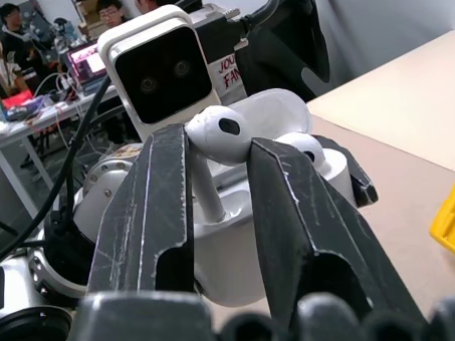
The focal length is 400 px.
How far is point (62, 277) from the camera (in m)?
0.283
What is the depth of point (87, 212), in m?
0.276
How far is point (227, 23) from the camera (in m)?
0.212
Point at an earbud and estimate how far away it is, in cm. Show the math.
Location: (219, 131)
Opposite edges: (191, 119), (249, 148)
Apparent size = √((249 - 191)² + (148 - 119)²) = 65 px
True size ≈ 1.7 cm
Distance from the camera = focal length · true size / apparent size = 400 · 1.7 / 65 = 10.5 cm
